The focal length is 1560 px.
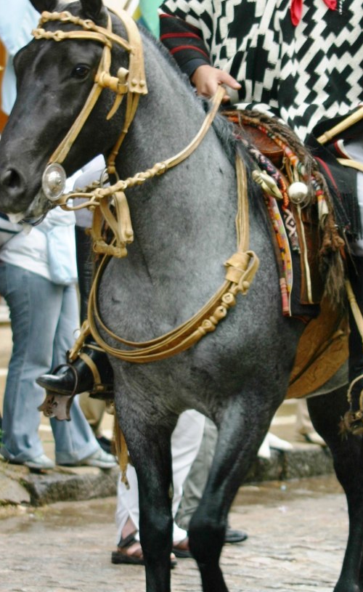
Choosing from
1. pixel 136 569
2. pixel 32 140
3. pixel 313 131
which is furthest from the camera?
pixel 136 569

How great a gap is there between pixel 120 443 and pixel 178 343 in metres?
0.78

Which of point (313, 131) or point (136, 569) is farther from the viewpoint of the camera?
point (136, 569)

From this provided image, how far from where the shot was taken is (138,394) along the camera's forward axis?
5367mm

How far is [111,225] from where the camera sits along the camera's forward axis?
16.9 ft

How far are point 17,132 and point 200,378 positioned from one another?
1.03m

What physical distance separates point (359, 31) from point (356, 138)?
1.36 ft

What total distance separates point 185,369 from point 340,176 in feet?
3.41

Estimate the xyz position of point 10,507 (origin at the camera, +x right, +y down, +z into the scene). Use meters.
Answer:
(-0.97, 1.20, 8.92)

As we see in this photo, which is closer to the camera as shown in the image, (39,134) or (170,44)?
(39,134)

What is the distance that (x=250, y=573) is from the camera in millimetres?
7579

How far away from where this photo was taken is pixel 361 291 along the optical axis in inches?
225

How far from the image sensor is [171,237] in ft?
16.8

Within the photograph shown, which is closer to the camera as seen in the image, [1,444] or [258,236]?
[258,236]

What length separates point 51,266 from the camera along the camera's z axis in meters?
9.11

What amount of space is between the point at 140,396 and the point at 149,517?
1.43 ft

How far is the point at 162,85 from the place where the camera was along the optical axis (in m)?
5.17

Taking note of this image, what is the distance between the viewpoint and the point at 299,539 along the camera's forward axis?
8632mm

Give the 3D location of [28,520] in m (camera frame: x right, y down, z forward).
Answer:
(-0.85, 1.25, 8.76)

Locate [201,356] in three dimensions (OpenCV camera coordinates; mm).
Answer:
(65, 197, 5113)

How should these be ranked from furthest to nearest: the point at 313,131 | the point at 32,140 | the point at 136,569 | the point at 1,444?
1. the point at 1,444
2. the point at 136,569
3. the point at 313,131
4. the point at 32,140

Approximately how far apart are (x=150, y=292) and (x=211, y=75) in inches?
37.1

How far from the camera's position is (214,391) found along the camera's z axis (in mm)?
5186
